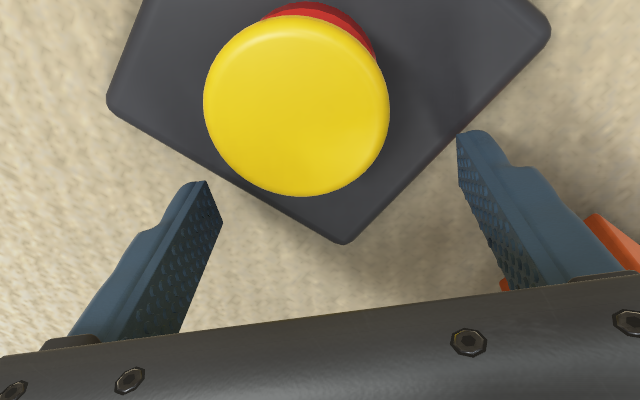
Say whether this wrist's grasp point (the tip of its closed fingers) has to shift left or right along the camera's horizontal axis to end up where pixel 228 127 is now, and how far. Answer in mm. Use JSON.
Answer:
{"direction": "left", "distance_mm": 29}

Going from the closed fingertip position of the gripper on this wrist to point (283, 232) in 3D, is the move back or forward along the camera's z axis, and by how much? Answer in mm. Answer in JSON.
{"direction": "forward", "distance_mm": 49}

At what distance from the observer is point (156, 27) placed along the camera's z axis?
141 millimetres

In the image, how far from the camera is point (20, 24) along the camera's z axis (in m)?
0.15

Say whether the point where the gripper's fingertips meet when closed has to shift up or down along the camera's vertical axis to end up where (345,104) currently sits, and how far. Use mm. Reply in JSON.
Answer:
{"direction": "up", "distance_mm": 18}

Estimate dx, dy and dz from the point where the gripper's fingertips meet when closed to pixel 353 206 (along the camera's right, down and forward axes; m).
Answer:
(0.010, 0.010, 0.024)

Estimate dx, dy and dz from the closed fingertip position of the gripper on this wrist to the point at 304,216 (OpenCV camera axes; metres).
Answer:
(-0.011, 0.014, 0.029)

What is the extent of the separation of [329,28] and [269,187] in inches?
1.91

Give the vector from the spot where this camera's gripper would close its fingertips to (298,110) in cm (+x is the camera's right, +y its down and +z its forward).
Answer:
(-1.0, -1.7, -4.1)

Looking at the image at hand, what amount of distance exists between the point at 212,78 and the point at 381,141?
0.158ft

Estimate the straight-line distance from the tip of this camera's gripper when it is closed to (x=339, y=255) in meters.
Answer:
0.07

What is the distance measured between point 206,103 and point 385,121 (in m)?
0.05

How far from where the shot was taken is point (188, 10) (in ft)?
0.45

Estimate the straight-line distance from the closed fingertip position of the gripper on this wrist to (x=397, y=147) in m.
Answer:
0.03

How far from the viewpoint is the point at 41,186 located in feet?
0.65

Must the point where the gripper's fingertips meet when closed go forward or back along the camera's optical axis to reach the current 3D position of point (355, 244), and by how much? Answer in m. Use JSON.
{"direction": "forward", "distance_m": 0.050}

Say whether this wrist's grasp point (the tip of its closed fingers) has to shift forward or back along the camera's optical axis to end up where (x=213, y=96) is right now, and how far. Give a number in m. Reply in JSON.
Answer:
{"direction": "back", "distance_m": 0.041}

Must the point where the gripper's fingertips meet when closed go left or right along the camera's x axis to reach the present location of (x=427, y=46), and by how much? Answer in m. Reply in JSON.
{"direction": "right", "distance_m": 0.031}

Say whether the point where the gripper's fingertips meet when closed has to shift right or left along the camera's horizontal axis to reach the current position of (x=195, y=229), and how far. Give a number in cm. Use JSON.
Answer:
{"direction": "left", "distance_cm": 4.5}

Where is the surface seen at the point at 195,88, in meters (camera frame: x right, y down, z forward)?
(-0.045, -0.041, 0.153)
